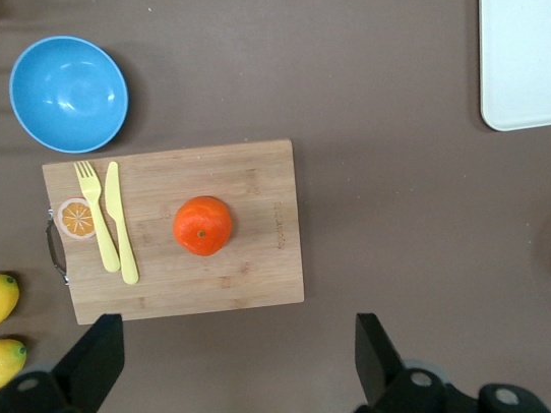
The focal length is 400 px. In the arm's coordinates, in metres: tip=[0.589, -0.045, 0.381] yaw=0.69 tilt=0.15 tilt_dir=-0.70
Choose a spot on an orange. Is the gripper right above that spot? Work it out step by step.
Orange: pixel (202, 225)
Going straight down, the gripper lands at: (250, 157)
Error right in the picture ≈ -0.058 m
Error up in the picture ≈ -0.069 m
Picture right, in the arm's axes = (cos(yaw), sin(yaw)) = (cos(0.69), sin(0.69)) = (0.771, 0.637)
Picture up, in the arm's axes = (-sin(yaw), cos(yaw)) = (-0.637, 0.771)
Move = error right × picture right + error up × picture up = -0.058 × (0.771, 0.637) + (-0.069) × (-0.637, 0.771) = (-0.001, -0.090) m
Goal = tip + move = (0.589, -0.045) + (-0.001, -0.090) = (0.588, -0.135) m
Length of the move = √((-0.001)² + (-0.090)²) = 0.090 m
Lined up (within 0.02 m)? 0.090 ≥ 0.02, so no
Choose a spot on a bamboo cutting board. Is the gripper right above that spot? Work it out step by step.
Bamboo cutting board: pixel (256, 271)
Going straight down, the gripper lands at: (250, 157)
Error right in the picture ≈ 0.004 m
Error up in the picture ≈ -0.160 m
Picture right, in the arm's axes = (cos(yaw), sin(yaw)) = (cos(0.69), sin(0.69)) = (0.771, 0.637)
Picture up, in the arm's axes = (-sin(yaw), cos(yaw)) = (-0.637, 0.771)
Move = error right × picture right + error up × picture up = 0.004 × (0.771, 0.637) + (-0.160) × (-0.637, 0.771) = (0.105, -0.121) m
Goal = tip + move = (0.589, -0.045) + (0.105, -0.121) = (0.694, -0.166) m
Length of the move = √(0.105² + (-0.121)²) = 0.160 m
Lined up (within 0.02 m)? 0.160 ≥ 0.02, so no
